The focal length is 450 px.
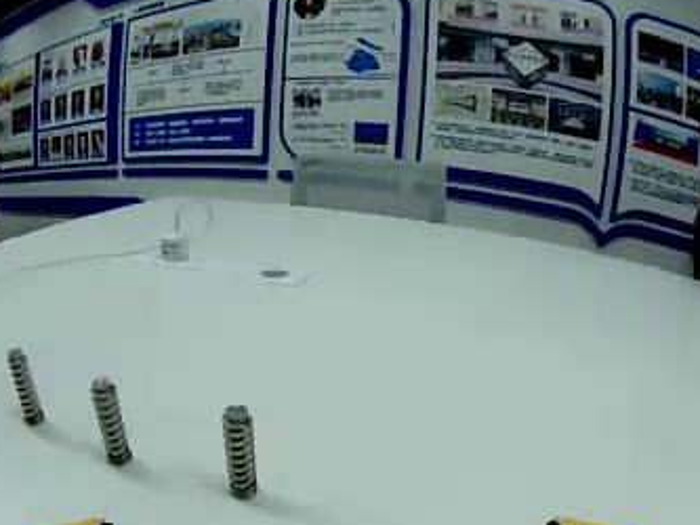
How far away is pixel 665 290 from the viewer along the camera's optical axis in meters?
0.732

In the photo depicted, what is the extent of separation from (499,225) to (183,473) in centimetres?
215.2

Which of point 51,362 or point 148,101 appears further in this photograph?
point 148,101

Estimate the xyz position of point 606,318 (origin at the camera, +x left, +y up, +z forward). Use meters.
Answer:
(-0.363, -0.068, 0.547)

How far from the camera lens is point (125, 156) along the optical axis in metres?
2.812

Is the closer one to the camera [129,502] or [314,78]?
[129,502]

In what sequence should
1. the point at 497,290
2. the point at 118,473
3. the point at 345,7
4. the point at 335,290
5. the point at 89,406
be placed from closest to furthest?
the point at 118,473
the point at 89,406
the point at 335,290
the point at 497,290
the point at 345,7

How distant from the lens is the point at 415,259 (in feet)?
2.425

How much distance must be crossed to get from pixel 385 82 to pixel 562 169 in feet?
3.238

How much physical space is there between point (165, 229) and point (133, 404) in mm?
641

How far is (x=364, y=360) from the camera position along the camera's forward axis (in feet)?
1.271

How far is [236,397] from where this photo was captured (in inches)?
12.34

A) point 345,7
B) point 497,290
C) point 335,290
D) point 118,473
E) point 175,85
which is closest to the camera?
point 118,473

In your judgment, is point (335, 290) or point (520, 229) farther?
point (520, 229)

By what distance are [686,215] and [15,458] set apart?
2.551 m

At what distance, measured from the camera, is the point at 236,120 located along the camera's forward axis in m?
2.479

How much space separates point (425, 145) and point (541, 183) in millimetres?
613

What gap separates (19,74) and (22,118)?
0.454 m

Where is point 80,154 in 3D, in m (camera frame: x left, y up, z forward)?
(2.085, 0.920, 2.953)

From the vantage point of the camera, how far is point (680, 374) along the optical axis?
39.2 centimetres

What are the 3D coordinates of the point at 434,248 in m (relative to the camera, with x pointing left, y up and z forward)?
(-0.158, 0.027, 0.826)

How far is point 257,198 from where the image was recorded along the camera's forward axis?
2569 millimetres

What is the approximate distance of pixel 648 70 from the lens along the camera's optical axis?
1.699m
